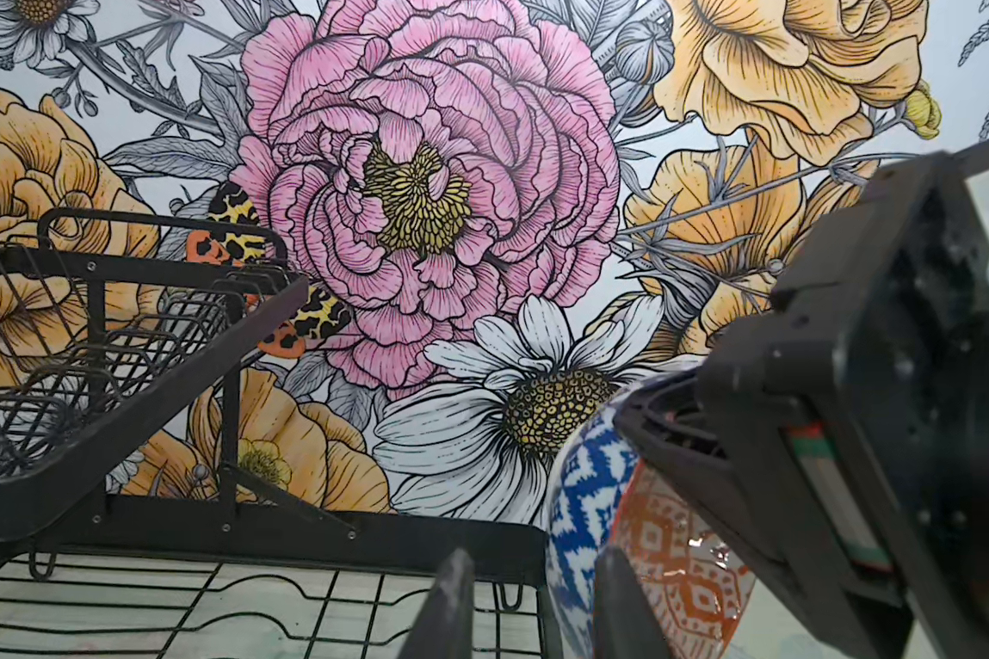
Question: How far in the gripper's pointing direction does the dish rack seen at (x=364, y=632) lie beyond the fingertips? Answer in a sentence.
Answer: Depth-wise, along the approach, the dish rack lies in front of the fingers by 19.4 centimetres.

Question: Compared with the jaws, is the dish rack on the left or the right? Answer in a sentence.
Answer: The dish rack lies to the gripper's left.

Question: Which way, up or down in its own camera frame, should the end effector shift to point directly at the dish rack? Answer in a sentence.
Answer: Per the wrist feed, pointing the jaws at the dish rack needs a move down.

